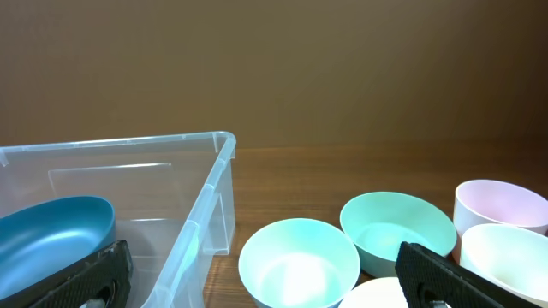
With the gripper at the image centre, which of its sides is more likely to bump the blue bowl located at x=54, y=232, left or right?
left
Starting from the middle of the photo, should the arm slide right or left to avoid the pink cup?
left
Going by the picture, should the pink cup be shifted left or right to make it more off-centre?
right
